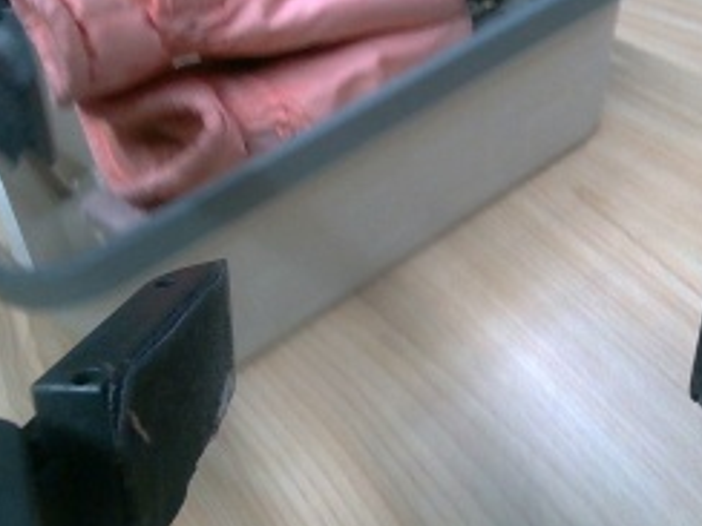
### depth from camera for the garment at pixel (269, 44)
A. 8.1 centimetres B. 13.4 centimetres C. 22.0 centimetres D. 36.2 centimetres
C

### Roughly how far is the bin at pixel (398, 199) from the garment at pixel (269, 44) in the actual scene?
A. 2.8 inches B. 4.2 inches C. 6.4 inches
A

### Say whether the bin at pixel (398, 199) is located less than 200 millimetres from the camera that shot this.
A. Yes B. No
B

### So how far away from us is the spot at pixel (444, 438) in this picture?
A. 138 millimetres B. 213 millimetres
B

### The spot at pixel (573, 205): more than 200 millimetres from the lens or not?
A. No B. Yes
B

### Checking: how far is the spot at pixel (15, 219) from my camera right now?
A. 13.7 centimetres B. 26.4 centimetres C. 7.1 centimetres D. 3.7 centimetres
B

